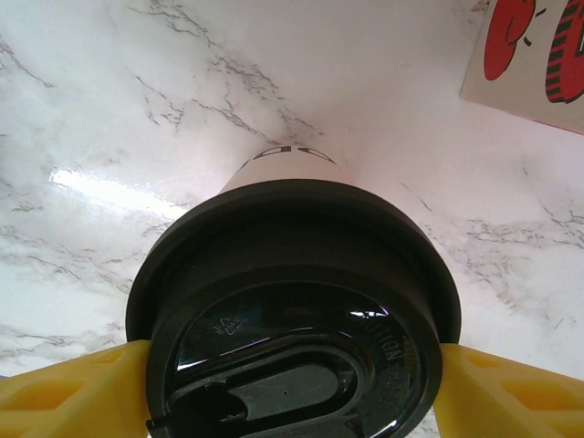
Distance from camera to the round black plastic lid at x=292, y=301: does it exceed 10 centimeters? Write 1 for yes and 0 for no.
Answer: 0
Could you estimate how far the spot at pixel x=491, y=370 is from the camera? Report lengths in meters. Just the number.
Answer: 0.074
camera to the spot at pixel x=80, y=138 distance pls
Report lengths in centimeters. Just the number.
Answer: 18.0
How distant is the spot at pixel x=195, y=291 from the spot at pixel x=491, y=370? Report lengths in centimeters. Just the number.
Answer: 6.3
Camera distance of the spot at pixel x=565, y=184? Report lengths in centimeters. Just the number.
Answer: 19.5
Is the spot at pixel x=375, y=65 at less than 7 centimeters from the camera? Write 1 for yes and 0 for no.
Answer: 0
